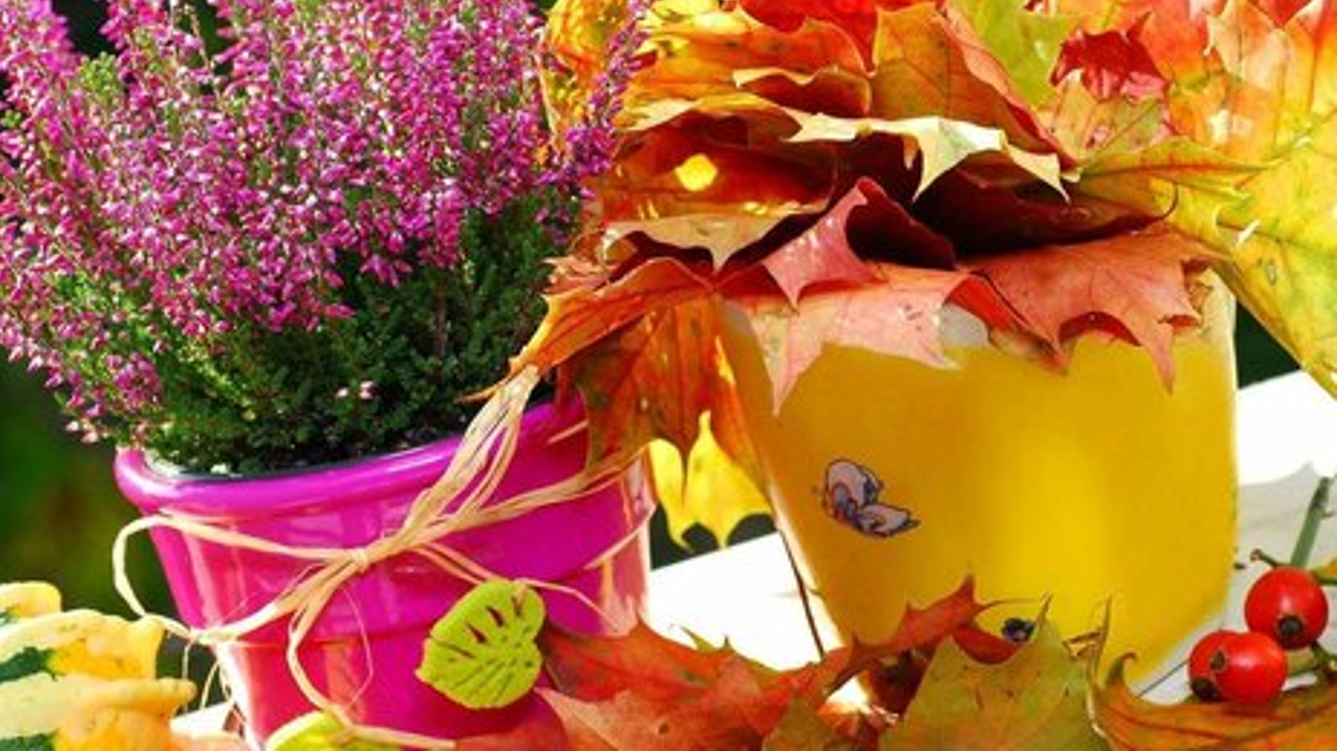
In the real world, how long is the yellow flower pot at pixel 1015,480 in inches?
Answer:
That's around 4.6 in.
What size is the pot rim at pixel 313,480 along its longest edge in inches?
Answer:
Looks like 4.5 in.
Estimate depth: the yellow flower pot at pixel 1015,480. Report lengths in inches.
Answer:
Looks like 36.8 in.
